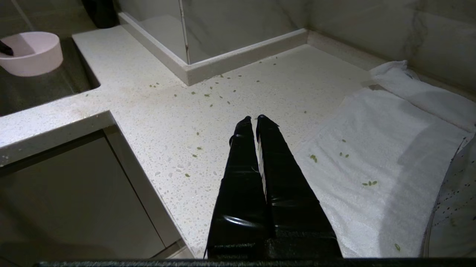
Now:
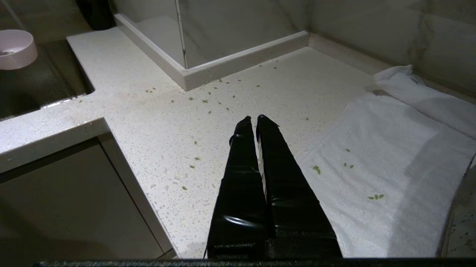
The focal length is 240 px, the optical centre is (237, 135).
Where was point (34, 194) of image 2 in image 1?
[42, 185]
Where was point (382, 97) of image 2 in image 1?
[378, 91]
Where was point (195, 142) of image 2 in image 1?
[198, 133]
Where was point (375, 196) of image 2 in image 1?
[369, 183]
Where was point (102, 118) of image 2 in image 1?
[108, 111]
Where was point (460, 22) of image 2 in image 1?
[452, 18]
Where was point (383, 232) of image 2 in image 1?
[376, 215]
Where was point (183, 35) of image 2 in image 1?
[185, 31]
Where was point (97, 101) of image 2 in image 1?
[103, 95]
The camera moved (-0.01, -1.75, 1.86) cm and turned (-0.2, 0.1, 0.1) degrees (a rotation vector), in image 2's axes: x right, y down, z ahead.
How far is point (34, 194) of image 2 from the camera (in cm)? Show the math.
Match in image 1: (42, 185)
Lens distortion: small
Corrected for the turn = (42, 185) rotated by (0.2, -0.1, -0.1) degrees = (42, 185)
Parallax in y = 185 - 194 = -9 px, too small to triangulate
Depth ≈ 49.8 cm
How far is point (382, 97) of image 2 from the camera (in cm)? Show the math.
Match in image 1: (378, 91)
Lens distortion: small
Corrected for the turn = (378, 91) rotated by (0.2, -0.1, -0.1) degrees = (377, 90)
Parallax in y = 90 - 97 = -7 px, too small to triangulate
Depth ≈ 50.8 cm
